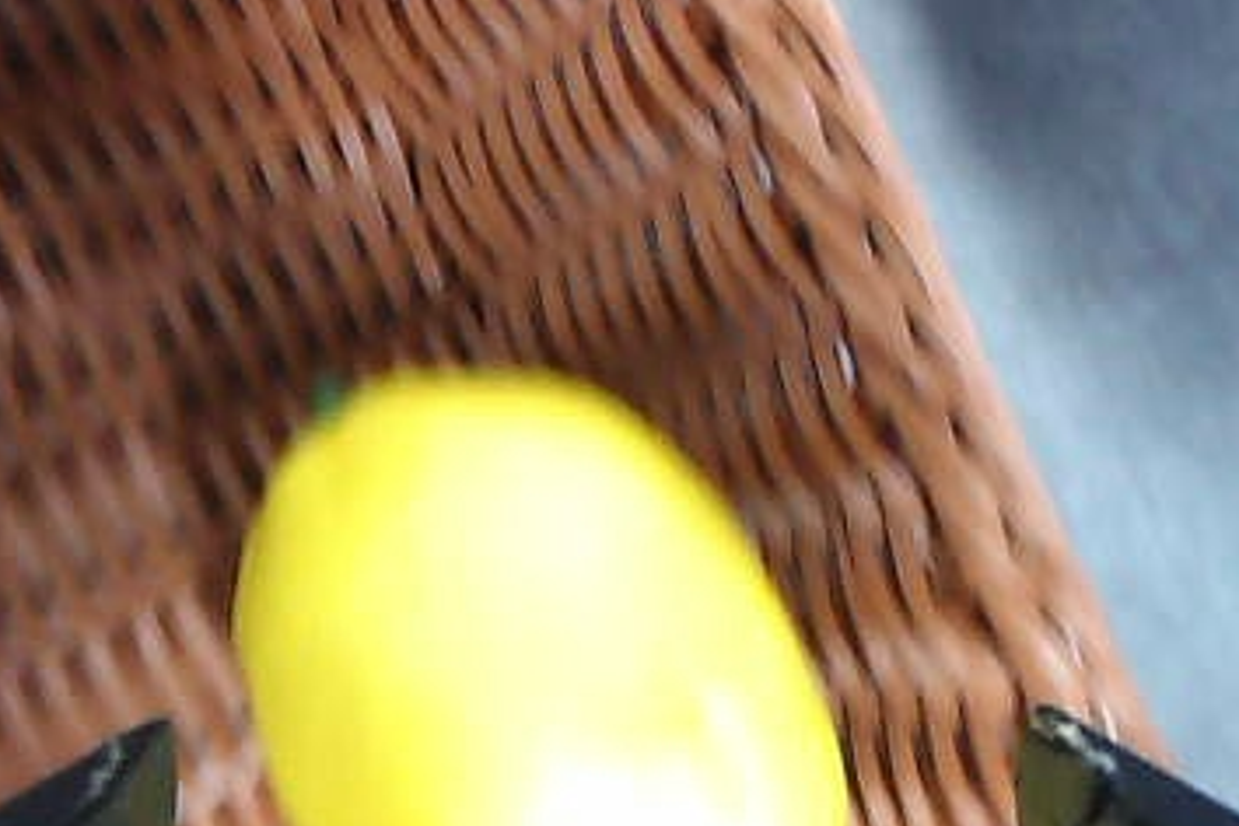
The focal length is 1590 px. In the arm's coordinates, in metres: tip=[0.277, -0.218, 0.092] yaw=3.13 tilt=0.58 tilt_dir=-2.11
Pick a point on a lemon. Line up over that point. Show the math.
Lemon: at (547, 719)
Where the gripper would land: (538, 754)
Error right in the image ~ 0.001 m
Error up in the image ~ 0.004 m
Image right, in the arm's axes = (cos(yaw), sin(yaw)) = (cos(3.13), sin(3.13)) = (-1.000, 0.012)
Image up, in the arm's axes = (-sin(yaw), cos(yaw)) = (-0.012, -1.000)
Move = error right * image right + error up * image up = 0.001 * (-1.000, 0.012) + 0.004 * (-0.012, -1.000) = (-0.001, -0.004) m
Target = tip + move = (0.277, -0.218) + (-0.001, -0.004) = (0.276, -0.222) m
Distance to move = sqrt((-0.001)**2 + (-0.004)**2) = 0.004 m
Lined up to begin with (within 0.02 m)? 0.004 < 0.02, so yes
